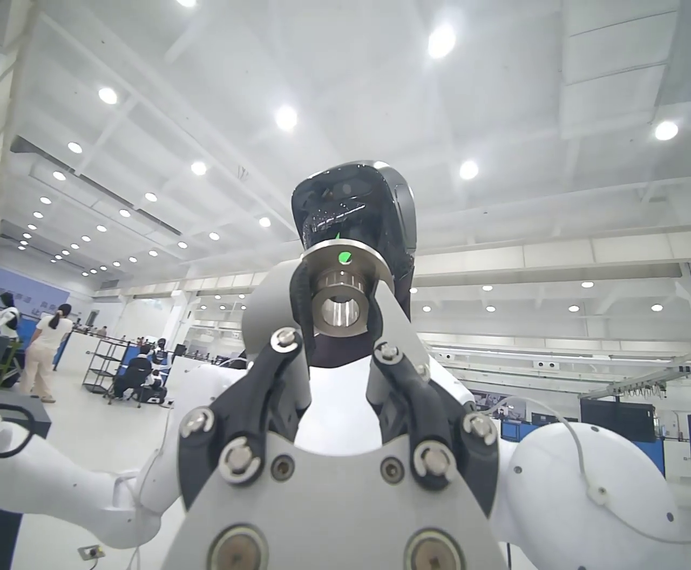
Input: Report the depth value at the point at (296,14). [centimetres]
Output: about 219.0 centimetres
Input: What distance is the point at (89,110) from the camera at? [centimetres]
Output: about 339.7 centimetres
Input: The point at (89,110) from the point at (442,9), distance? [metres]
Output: about 4.716 metres
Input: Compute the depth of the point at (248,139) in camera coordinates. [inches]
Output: about 135.9 inches
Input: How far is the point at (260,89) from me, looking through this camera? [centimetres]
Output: about 284.9 centimetres
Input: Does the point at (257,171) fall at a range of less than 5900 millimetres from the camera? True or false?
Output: true
